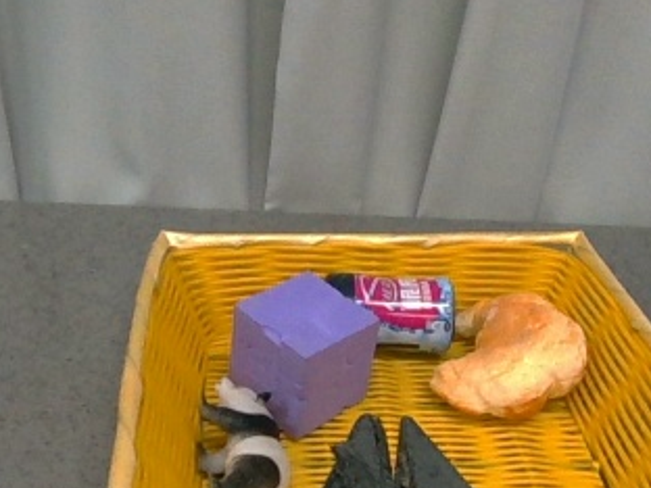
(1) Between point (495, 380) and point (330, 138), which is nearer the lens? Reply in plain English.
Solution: Looks like point (495, 380).
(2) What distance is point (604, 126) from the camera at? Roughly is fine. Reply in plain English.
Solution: Maybe 67 centimetres.
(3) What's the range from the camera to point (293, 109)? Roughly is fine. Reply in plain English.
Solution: That's 62 centimetres.
